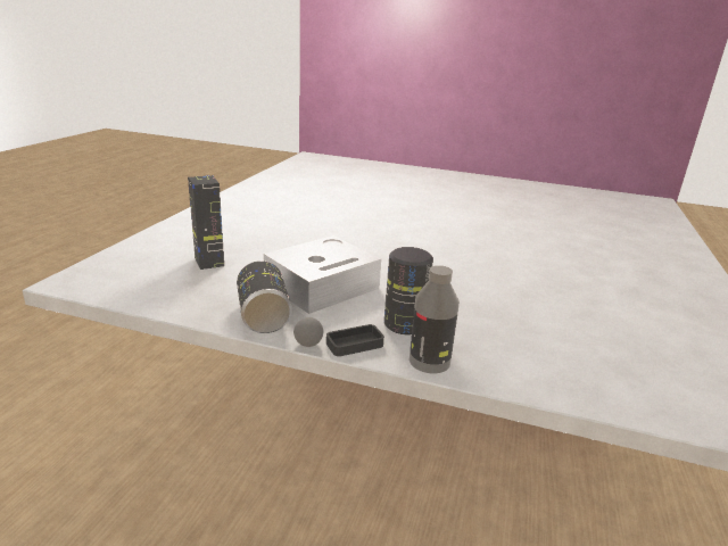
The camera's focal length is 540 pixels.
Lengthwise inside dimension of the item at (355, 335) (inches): 3
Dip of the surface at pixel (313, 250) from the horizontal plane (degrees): 2
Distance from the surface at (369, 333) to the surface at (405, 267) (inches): 5
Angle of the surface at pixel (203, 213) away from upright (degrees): 0
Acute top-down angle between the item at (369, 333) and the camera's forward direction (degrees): 64
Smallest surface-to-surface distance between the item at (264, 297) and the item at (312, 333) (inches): 1
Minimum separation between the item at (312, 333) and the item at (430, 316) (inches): 5
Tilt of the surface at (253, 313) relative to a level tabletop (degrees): 90
